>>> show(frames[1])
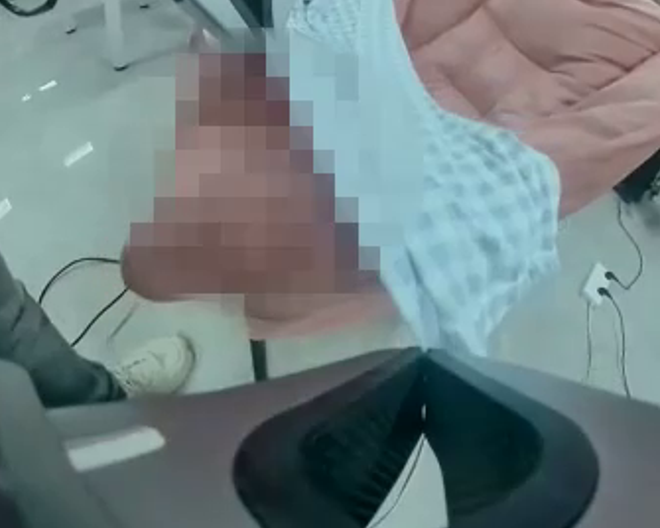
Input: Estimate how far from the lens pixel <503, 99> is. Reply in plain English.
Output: Somewhere near 38.7 cm.
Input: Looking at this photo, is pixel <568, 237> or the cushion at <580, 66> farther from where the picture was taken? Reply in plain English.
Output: Probably pixel <568, 237>.
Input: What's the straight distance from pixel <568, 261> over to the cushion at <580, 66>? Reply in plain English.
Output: 94.3 cm or so.
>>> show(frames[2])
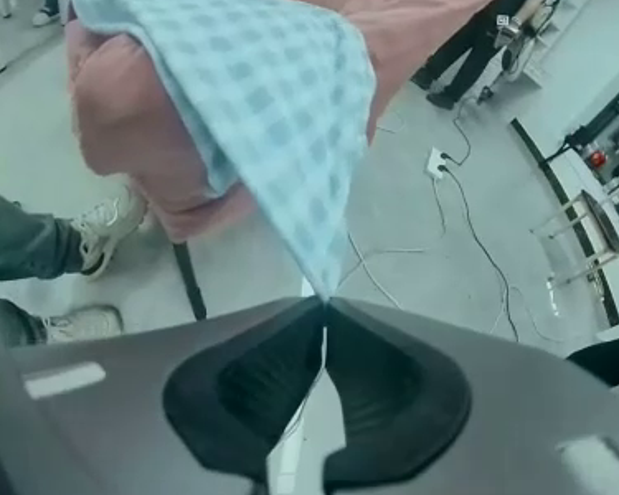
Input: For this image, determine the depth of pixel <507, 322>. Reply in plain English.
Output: 91.4 cm or so.
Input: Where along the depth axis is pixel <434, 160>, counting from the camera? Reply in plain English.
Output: I'd say 115.6 cm.
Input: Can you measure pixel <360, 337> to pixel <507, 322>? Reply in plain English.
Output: Best guess: 119.3 cm.
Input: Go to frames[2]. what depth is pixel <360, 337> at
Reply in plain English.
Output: Its depth is about 10.1 cm.
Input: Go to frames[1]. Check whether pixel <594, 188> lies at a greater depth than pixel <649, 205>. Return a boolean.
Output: False
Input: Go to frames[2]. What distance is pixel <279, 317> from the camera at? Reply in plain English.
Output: Pixel <279, 317> sits about 10.3 cm away.
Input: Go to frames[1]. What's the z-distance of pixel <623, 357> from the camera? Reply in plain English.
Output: 75.4 cm from the camera.
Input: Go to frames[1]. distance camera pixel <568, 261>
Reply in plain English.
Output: It's 95.7 cm away.
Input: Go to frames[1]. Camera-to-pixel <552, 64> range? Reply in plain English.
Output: 32.9 cm or so.
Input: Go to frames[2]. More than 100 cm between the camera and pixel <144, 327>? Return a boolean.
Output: False
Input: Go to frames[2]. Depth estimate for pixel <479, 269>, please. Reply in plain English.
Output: The depth is 98.1 cm.
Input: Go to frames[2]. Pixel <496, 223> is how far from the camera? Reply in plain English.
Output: It's roughly 115.2 cm from the lens.
